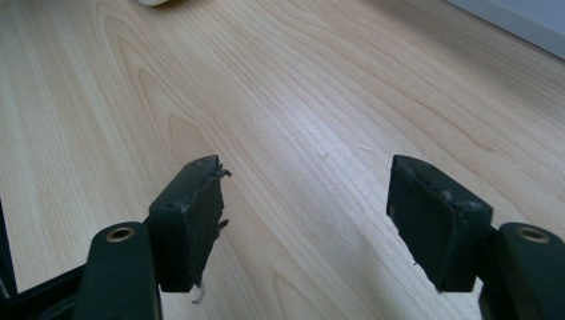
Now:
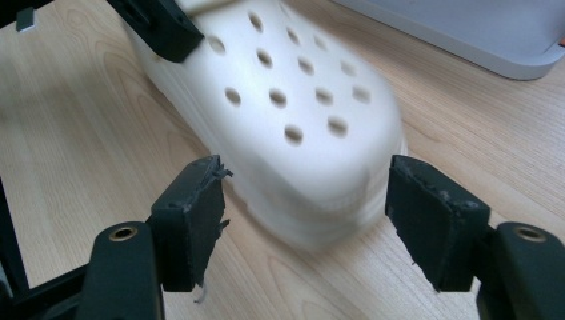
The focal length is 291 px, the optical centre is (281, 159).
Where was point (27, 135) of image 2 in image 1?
[21, 107]
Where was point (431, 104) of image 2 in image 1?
[484, 102]
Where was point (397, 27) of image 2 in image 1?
[449, 0]
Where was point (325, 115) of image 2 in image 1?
moved
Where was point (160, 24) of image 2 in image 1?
moved
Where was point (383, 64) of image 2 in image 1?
[427, 47]
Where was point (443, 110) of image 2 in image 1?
[499, 110]
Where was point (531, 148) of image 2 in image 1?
out of view
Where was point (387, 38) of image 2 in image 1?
[434, 13]
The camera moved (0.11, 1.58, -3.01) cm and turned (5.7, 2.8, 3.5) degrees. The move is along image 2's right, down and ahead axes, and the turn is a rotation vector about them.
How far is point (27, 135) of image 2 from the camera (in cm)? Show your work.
In image 1: (21, 107)
Lens distortion: small
With the camera's turn undone = (21, 107) rotated by (-5.7, -2.8, -3.5) degrees = (-5, 152)
Shift in x = -5 - 27 = -32 px
Pixels from centre = -5 - 281 = -286 px
Depth = (focal length * move right - pixels from centre * move ahead) / shift = (291 * 0.11 - (-286) * (-3.01)) / (-32) = (32.01 - 860.86) / (-32) = -828.85 / (-32) = 25.9 cm
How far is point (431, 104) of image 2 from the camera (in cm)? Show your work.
In image 1: (484, 102)
Lens distortion: small
With the camera's turn undone = (484, 102) rotated by (-5.7, -2.8, -3.5) degrees = (458, 122)
Shift in x = 458 - 431 = 27 px
Pixels from centre = 458 - 281 = 177 px
Depth = (focal length * move right - pixels from centre * move ahead) / shift = (291 * 0.11 - 177 * (-3.01)) / 27 = (32.01 - (-532.77)) / 27 = 564.78 / 27 = 20.9 cm
